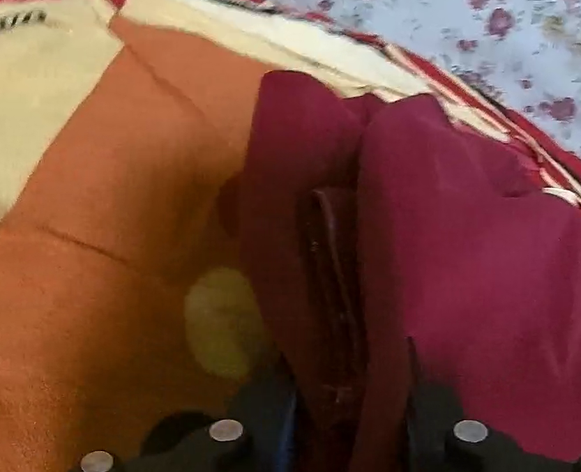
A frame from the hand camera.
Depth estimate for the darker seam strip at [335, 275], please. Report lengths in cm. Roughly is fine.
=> Somewhere near 11 centimetres.
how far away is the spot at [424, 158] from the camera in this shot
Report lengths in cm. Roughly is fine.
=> About 15 centimetres from the camera.
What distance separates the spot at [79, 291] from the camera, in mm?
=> Around 126 millimetres.
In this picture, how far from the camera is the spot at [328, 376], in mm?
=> Estimated at 102 millimetres.
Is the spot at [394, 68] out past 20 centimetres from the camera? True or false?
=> True.
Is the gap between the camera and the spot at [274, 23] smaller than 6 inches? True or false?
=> False.
